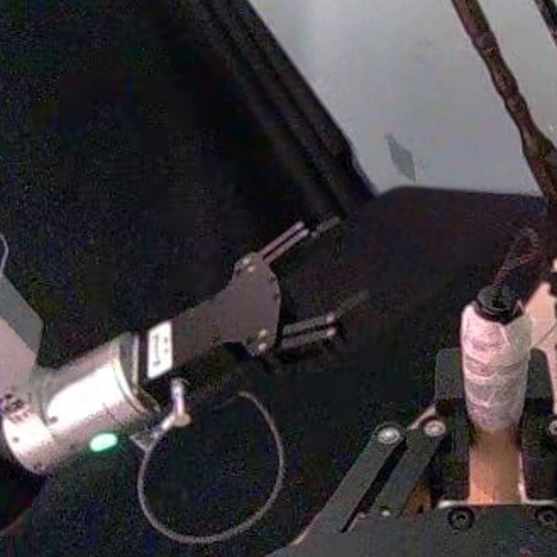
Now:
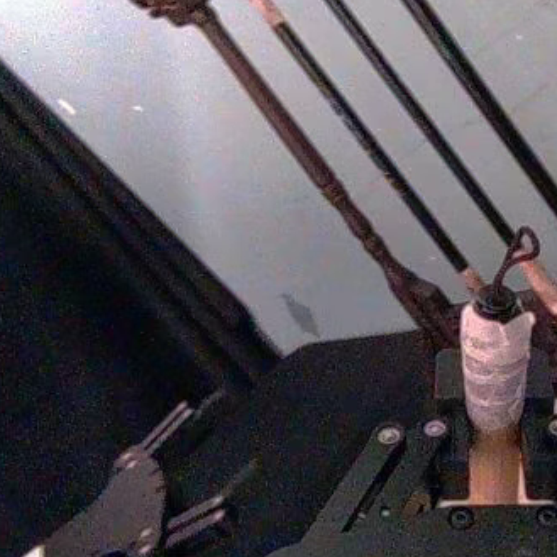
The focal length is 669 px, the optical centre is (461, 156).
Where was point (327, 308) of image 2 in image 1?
[430, 156]
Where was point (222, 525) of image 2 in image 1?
[332, 341]
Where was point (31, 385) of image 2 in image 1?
[152, 175]
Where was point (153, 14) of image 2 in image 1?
out of view
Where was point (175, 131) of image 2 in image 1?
out of view
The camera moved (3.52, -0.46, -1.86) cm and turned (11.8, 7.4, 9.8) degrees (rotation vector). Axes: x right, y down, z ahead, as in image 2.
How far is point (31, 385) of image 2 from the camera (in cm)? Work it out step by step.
Same point in image 1: (152, 175)
Lens distortion: too large to triangulate
Depth by eye ~ 81.2 cm
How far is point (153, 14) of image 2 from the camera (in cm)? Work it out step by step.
Same point in image 1: out of view, so can't triangulate
Depth by eye ~ 37.9 cm
